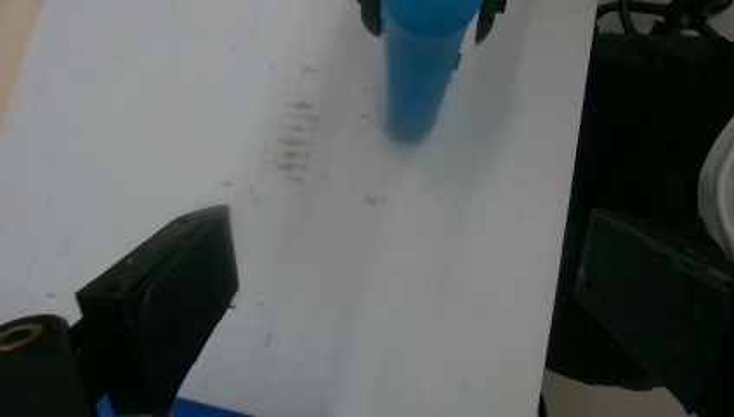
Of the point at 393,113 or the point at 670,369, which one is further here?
the point at 393,113

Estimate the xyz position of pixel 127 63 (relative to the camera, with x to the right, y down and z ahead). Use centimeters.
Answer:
(-21.9, -13.2, 34.2)

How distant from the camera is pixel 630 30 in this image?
0.881 m

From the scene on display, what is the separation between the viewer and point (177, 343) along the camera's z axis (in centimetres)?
7.1

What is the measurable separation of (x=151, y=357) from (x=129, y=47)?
376mm

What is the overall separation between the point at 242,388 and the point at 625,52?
0.528 meters

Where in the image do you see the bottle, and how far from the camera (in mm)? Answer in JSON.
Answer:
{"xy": [420, 73], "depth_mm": 207}

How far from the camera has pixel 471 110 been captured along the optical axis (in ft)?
1.070

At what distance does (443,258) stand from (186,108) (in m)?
0.259

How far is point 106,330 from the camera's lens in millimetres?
59

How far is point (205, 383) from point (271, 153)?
19.6cm

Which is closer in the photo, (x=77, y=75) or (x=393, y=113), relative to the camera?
(x=393, y=113)

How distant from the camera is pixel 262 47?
340mm

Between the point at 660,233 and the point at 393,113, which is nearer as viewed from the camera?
the point at 660,233

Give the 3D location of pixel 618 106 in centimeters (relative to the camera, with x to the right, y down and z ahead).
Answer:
(28.2, -11.4, 41.7)

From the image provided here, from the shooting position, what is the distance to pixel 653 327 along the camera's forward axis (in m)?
0.071

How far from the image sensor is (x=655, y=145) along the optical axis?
0.409 meters

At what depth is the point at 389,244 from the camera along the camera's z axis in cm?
31.3
